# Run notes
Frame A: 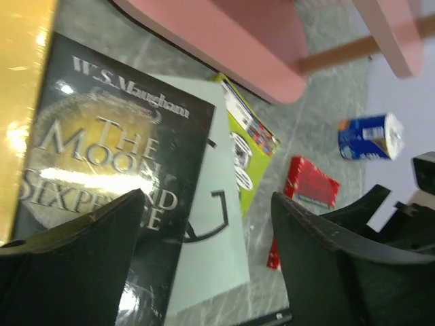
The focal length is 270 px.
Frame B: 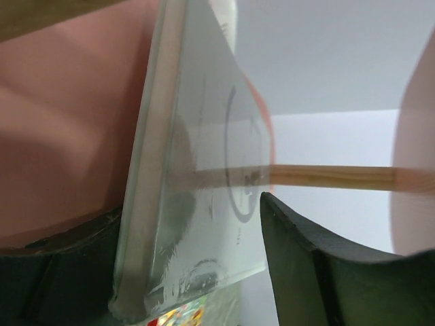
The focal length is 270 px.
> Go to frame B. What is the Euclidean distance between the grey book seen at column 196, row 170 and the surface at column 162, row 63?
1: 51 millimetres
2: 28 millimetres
1
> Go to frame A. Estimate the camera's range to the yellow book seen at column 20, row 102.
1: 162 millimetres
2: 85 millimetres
1
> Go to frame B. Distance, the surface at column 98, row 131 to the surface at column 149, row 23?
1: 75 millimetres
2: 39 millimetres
1
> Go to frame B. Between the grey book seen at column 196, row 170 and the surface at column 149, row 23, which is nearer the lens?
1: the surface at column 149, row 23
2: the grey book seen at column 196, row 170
2
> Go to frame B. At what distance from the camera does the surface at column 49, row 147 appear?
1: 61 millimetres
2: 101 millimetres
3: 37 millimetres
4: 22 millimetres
2
